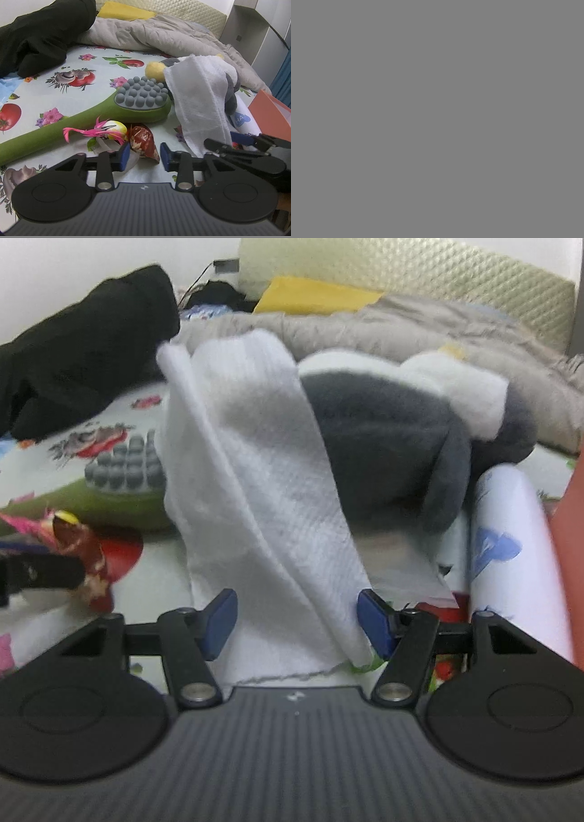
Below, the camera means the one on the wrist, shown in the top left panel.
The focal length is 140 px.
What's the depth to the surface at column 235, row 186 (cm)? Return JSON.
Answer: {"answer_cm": 5.0}
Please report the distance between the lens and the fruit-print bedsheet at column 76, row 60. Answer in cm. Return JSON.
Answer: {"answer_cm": 35.4}
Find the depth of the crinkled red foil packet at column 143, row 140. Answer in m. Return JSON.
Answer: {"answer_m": 0.175}
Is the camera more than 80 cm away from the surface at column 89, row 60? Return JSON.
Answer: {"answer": false}
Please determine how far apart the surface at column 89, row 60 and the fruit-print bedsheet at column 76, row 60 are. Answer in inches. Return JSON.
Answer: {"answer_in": 1.7}
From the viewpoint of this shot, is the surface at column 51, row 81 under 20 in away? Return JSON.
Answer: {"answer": true}
